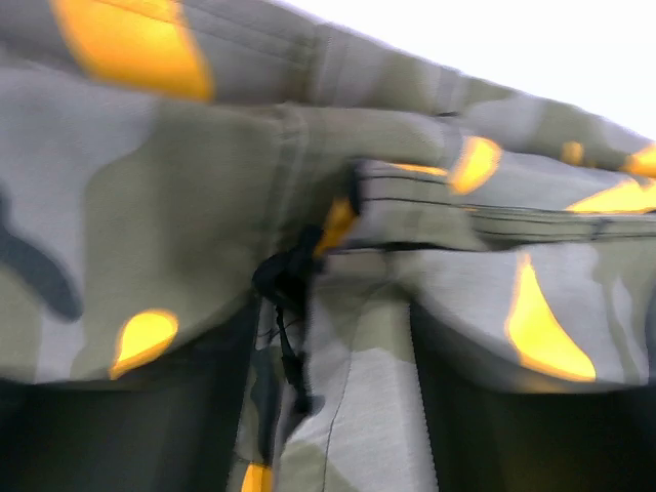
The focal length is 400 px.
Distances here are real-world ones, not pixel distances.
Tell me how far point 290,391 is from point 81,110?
5.01 inches

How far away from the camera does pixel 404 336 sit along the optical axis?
0.385 feet

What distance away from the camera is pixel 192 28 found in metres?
0.145

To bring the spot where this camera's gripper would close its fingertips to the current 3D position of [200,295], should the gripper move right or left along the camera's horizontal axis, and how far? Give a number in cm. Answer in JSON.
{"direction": "left", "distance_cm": 5.1}

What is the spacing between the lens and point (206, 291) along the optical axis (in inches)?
6.20

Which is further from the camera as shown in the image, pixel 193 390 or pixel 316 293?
pixel 316 293

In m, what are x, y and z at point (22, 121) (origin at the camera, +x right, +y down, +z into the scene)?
(-0.101, -0.041, 0.129)

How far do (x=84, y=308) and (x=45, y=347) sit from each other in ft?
0.070

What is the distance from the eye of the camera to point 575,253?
208 millimetres

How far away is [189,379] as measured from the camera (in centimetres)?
7.0

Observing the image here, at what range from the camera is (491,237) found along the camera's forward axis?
0.186 metres

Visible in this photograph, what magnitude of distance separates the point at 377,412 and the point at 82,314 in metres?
0.116

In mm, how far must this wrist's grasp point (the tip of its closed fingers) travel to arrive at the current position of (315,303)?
6

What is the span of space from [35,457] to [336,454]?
134 millimetres

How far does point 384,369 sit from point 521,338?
3.10 inches

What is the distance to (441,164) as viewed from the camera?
156mm

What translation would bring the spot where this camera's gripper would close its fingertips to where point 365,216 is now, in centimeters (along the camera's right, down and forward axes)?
(1.3, -2.9, -0.8)

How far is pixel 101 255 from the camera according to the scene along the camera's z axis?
0.474 feet

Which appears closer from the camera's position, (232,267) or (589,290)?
(232,267)

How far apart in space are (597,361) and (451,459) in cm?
19.2

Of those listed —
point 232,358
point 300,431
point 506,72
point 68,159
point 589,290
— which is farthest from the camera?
point 589,290

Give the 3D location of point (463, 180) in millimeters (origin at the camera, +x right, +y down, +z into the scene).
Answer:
(55, -28, 168)

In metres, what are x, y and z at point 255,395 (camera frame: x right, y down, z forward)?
(-0.022, 0.041, 0.112)

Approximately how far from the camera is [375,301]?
148 mm

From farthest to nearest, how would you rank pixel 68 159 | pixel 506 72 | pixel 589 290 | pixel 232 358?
pixel 589 290 → pixel 506 72 → pixel 68 159 → pixel 232 358

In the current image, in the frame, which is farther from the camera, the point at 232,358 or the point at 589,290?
the point at 589,290

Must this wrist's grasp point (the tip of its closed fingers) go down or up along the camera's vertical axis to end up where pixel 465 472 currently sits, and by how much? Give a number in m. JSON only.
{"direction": "down", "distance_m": 0.019}
